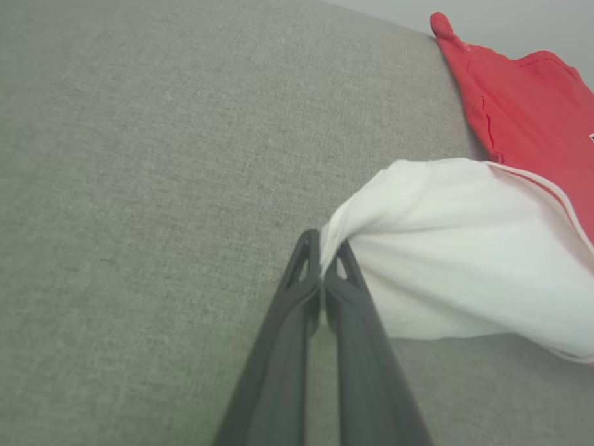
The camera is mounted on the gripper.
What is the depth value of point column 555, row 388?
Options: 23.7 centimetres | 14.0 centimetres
14.0 centimetres
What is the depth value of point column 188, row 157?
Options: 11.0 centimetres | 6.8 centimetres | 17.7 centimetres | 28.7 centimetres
17.7 centimetres
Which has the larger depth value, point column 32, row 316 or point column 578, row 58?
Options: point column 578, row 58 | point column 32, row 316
point column 578, row 58
